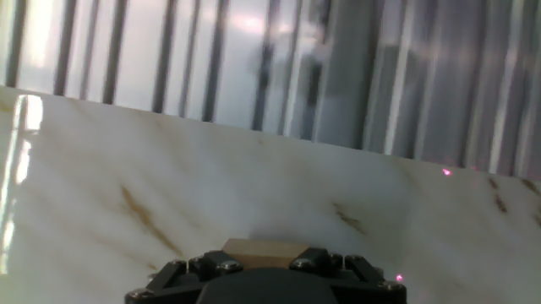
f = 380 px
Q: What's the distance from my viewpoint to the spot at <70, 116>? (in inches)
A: 11.9
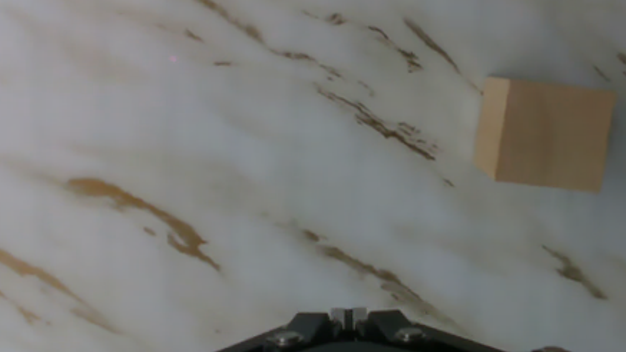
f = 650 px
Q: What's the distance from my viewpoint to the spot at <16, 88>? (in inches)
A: 16.5
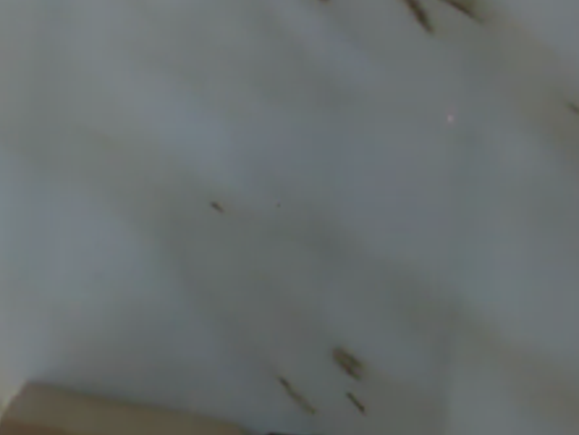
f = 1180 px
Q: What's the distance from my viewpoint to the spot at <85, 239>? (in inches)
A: 12.7
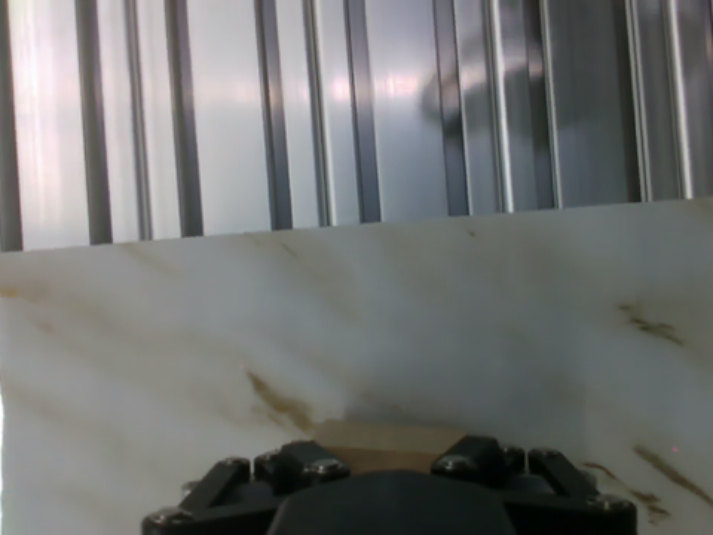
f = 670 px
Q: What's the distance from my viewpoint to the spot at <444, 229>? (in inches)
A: 11.6
